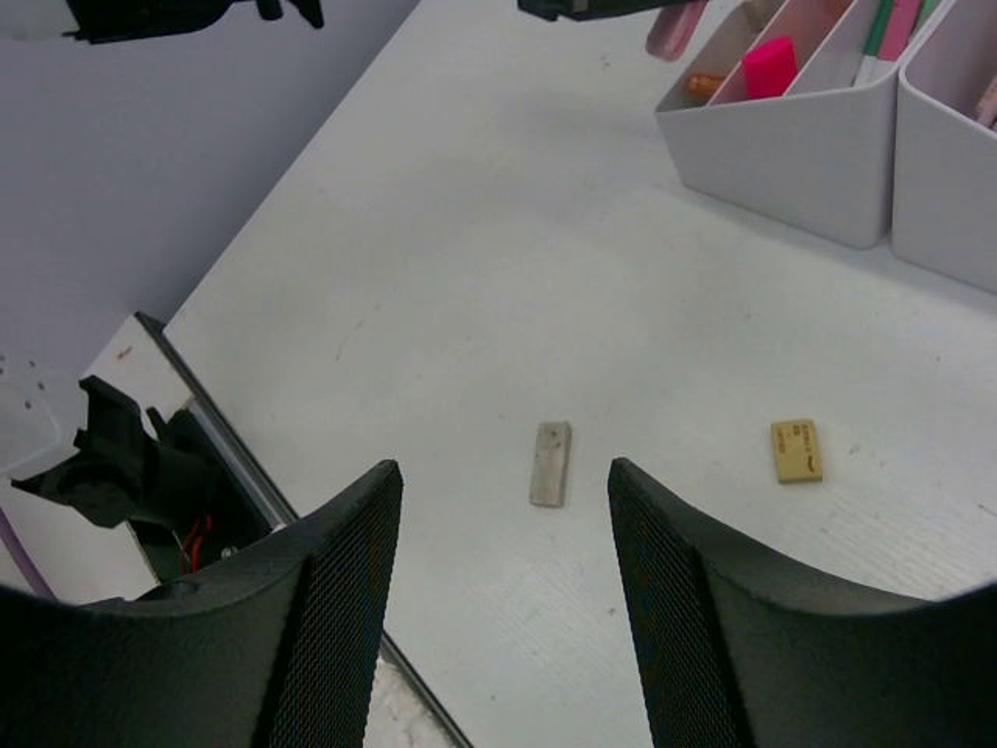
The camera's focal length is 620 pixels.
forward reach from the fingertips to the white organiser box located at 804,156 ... 215 mm
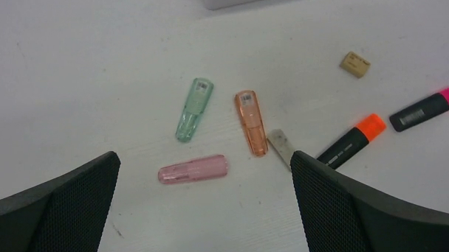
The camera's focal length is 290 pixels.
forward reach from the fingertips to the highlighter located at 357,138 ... 145 mm
